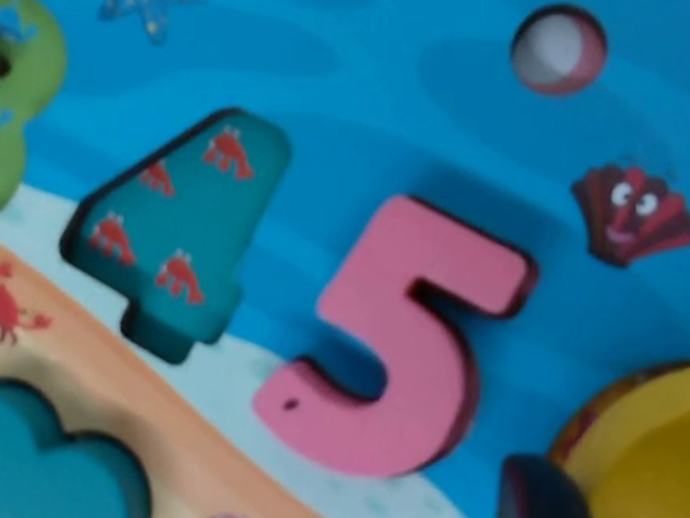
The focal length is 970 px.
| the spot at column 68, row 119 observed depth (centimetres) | 15.7 |
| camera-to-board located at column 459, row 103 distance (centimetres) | 14.5 |
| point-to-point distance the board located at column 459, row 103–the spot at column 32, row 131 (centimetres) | 7.0 |
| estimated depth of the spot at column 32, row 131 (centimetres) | 15.9 |
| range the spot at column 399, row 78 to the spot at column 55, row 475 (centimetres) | 7.9 |
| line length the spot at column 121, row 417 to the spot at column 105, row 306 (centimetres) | 1.8 |
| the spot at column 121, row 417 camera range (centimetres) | 15.3 |
